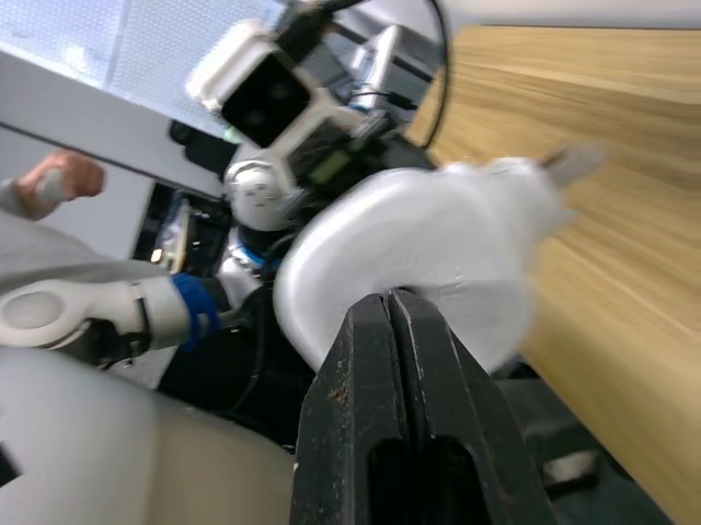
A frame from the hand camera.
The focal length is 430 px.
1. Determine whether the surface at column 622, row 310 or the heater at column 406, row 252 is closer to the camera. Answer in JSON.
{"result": "heater at column 406, row 252"}
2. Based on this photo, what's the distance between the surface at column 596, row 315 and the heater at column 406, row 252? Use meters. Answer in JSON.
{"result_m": 0.279}
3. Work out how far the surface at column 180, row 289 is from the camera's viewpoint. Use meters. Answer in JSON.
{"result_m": 0.381}
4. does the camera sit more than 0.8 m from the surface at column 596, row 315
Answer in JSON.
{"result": false}
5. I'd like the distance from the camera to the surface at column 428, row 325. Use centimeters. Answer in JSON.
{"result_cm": 7.6}
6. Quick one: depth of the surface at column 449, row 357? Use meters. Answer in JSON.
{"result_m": 0.069}
